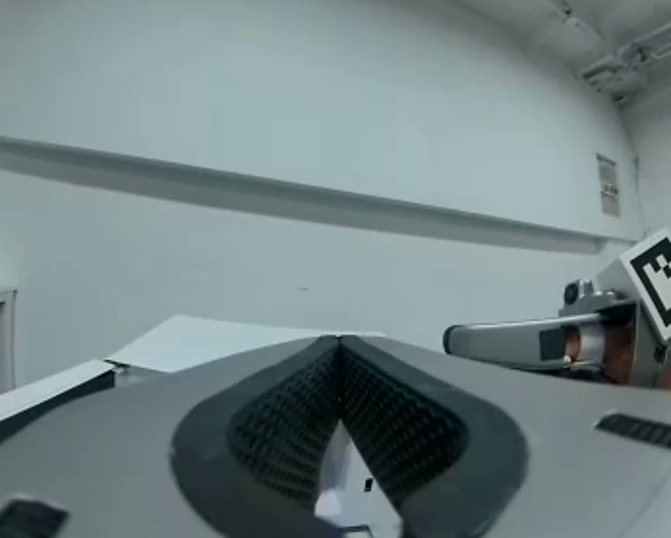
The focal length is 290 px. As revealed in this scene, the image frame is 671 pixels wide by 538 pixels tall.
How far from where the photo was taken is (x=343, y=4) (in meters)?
1.255

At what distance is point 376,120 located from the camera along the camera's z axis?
1356 millimetres

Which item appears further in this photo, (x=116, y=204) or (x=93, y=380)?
(x=116, y=204)

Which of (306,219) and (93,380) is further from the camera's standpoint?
(306,219)

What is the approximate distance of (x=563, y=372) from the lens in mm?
178

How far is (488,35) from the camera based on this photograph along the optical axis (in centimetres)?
154.4

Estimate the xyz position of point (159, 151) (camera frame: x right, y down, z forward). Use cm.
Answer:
(-79.4, -48.7, 110.7)

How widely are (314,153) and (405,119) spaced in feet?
1.835

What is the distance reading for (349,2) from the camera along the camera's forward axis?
4.144 feet

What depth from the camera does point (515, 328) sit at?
7.49 inches

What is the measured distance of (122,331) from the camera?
49.31 inches

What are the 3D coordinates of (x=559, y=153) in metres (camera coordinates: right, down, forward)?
(1.708, -0.777, 1.757)

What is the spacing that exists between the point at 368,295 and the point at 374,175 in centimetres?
62.3

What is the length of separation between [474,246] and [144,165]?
1.900 metres

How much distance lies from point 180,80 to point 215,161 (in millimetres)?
462

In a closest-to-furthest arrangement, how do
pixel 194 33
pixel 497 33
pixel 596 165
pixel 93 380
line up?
1. pixel 93 380
2. pixel 194 33
3. pixel 497 33
4. pixel 596 165

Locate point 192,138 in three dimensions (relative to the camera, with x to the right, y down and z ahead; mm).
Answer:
(-654, -563, 1140)

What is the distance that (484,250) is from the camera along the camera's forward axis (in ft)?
5.696

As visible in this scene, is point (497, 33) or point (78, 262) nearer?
point (78, 262)

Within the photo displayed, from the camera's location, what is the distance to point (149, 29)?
1.008 meters

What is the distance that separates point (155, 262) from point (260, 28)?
1313 mm

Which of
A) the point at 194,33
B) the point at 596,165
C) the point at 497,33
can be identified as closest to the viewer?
the point at 194,33

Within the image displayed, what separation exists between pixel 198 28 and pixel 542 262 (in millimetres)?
2646
